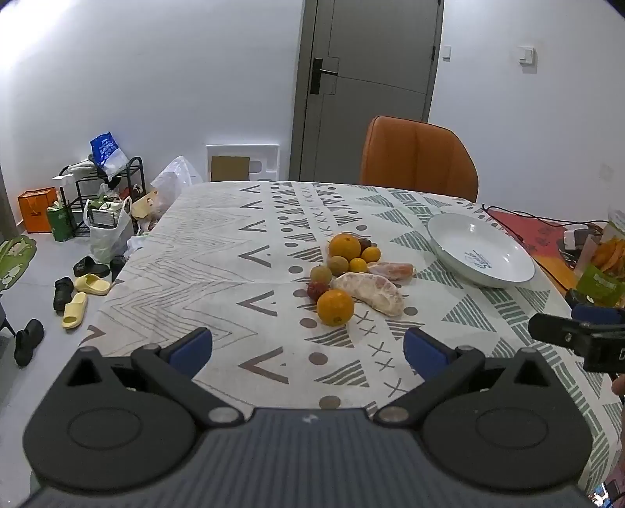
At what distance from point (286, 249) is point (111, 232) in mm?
1497

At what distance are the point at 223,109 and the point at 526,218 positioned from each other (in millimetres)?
1666

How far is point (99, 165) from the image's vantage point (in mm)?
1399

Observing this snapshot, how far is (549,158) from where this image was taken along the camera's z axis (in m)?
0.79

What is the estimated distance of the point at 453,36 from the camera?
3.988ft

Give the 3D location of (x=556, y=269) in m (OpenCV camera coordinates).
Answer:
(0.546, 0.020, 0.470)

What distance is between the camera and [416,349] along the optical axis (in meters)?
0.12

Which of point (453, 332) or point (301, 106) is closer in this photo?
point (453, 332)

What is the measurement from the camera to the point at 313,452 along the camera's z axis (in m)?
0.05

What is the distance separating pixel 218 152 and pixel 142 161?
21.71 inches

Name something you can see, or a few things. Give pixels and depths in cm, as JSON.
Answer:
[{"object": "grey door", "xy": [371, 78], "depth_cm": 153.2}, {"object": "white bowl", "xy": [479, 250], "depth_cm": 46.7}, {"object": "peeled orange segment", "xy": [391, 270], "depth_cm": 37.1}, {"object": "orange chair", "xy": [418, 158], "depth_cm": 92.6}]

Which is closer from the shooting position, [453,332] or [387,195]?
[453,332]

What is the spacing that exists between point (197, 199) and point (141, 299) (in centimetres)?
29.4

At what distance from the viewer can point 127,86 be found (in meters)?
1.33

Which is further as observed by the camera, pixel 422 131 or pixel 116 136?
pixel 116 136

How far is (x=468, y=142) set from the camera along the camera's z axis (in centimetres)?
132.1

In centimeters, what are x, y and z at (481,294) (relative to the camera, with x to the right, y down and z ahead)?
(25.4, 4.9, 37.3)

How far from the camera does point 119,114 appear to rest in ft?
4.66
